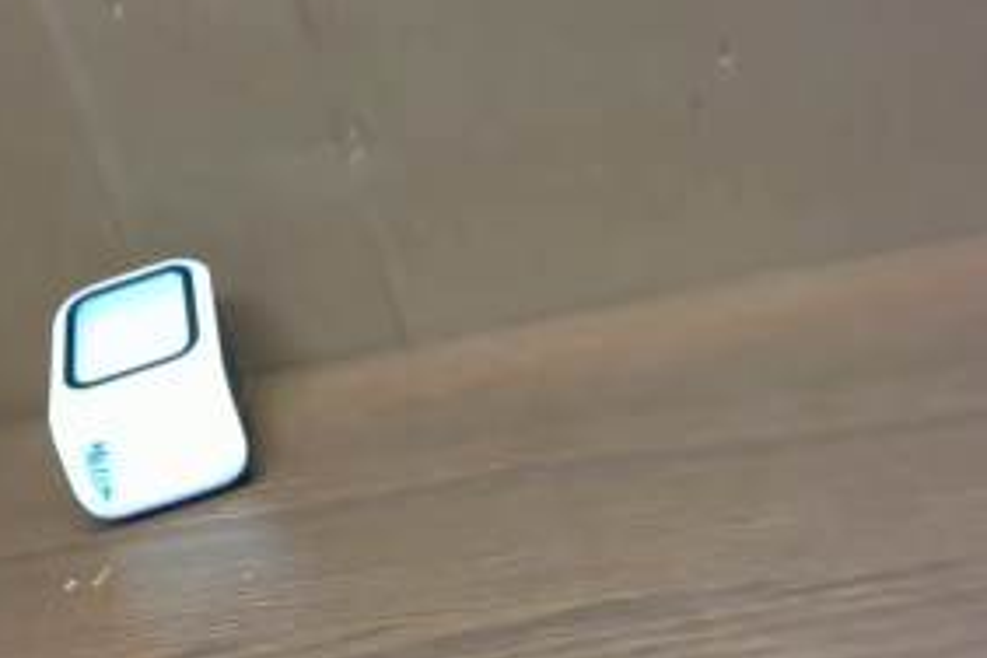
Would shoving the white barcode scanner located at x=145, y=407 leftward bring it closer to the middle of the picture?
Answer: No
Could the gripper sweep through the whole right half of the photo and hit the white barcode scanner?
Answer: No
